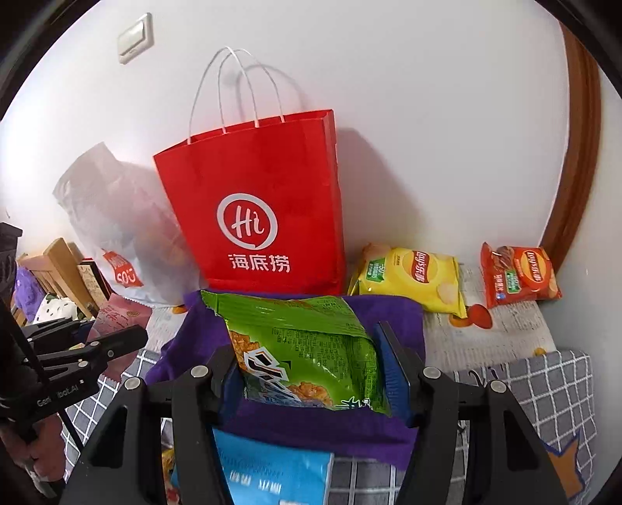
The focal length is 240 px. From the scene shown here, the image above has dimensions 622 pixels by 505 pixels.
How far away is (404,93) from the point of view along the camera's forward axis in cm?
25.6

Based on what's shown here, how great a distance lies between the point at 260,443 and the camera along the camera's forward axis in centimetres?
17.5

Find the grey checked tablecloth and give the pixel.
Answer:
[544,388]

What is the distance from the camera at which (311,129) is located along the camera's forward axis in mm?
201

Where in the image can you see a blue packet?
(271, 474)

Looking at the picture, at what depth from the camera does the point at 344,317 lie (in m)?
0.10

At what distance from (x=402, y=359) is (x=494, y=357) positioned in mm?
300

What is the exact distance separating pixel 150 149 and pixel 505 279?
2.220 ft

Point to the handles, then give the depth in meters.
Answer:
(237,89), 0.269 meters

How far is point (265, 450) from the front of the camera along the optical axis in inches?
6.59

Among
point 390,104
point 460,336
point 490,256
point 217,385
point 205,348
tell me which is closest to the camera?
point 217,385

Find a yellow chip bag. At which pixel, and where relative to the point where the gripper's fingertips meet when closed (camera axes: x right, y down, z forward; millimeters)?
(411,280), offset (144, -12, 214)

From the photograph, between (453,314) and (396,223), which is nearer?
(453,314)

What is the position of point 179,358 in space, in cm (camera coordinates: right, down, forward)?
(-19.4, 13.4, 28.2)

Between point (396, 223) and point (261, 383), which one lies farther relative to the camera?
point (396, 223)

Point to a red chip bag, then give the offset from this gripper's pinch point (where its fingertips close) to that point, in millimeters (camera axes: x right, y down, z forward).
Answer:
[519, 276], offset (362, -16, 184)

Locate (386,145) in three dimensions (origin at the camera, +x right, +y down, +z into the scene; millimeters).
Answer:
(104, -175, 311)

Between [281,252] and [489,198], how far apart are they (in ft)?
1.20

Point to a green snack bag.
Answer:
(301, 349)

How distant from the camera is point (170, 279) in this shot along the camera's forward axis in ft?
1.17

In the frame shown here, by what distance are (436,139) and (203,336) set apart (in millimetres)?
467

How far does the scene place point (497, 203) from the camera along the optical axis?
33.3 centimetres

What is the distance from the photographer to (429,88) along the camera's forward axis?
0.24 meters
